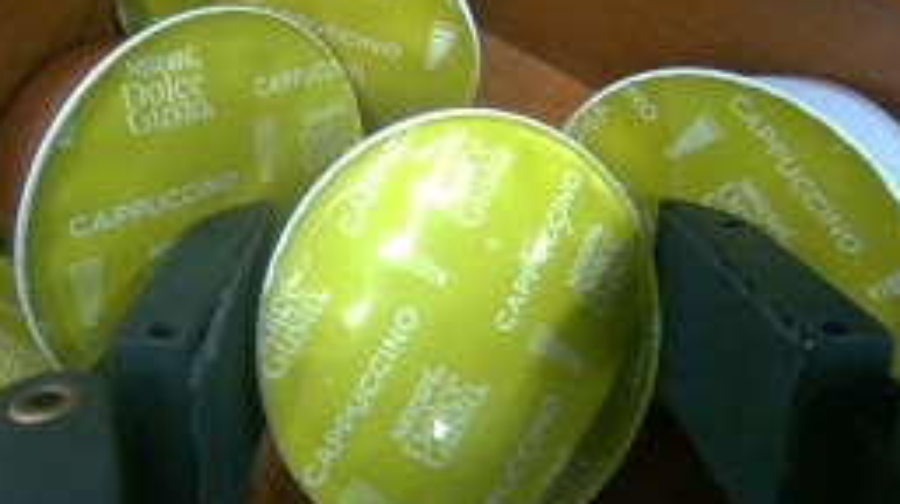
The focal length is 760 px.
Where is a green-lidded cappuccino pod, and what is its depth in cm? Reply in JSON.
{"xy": [460, 309], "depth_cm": 8.0}
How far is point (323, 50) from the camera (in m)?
0.10
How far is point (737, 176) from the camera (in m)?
0.09
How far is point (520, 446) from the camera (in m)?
0.09
